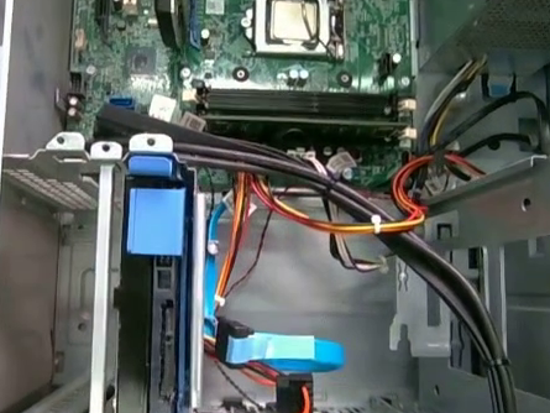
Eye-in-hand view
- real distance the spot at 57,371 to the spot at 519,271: 28.5 centimeters
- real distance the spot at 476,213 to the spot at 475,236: 1.3 centimeters
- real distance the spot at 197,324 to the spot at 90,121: 19.8 centimeters
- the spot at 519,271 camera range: 23.4 centimeters
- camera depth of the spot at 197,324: 19.7 centimeters
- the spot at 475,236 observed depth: 27.6 centimeters
